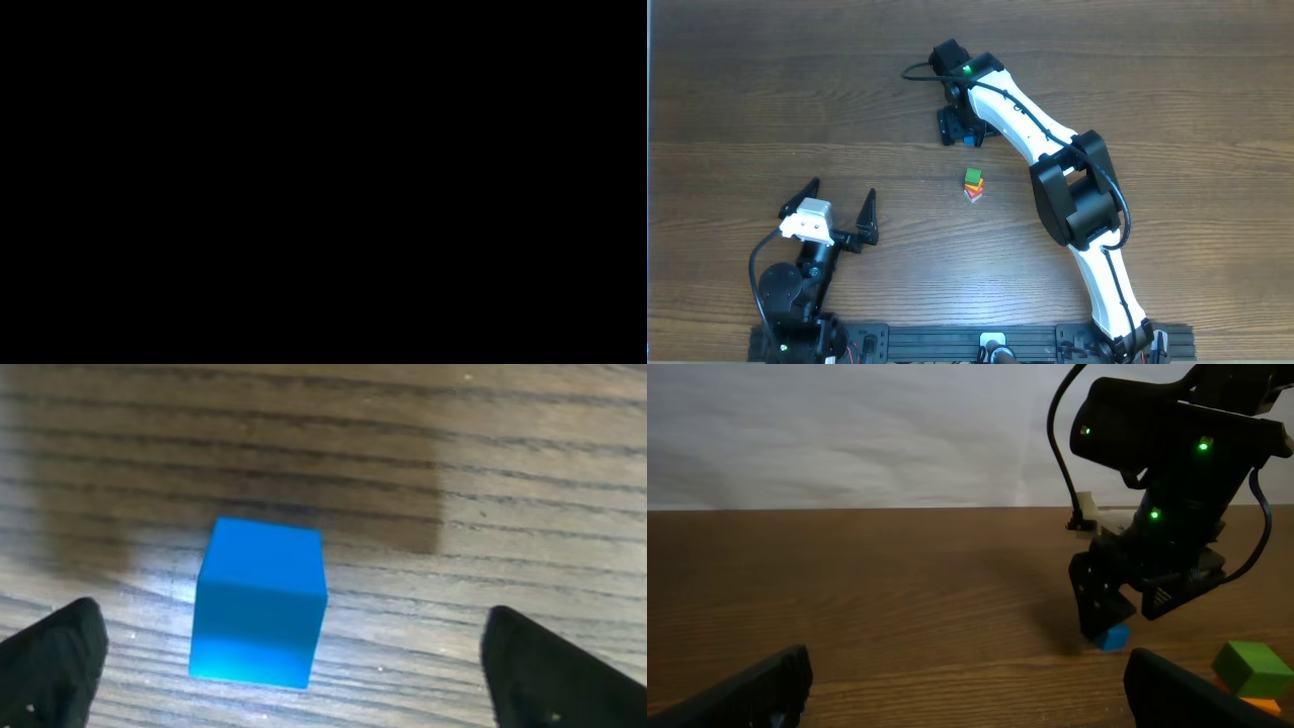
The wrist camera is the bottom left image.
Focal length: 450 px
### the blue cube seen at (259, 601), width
Around 0.026m

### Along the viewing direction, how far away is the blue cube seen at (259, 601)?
Around 0.090m

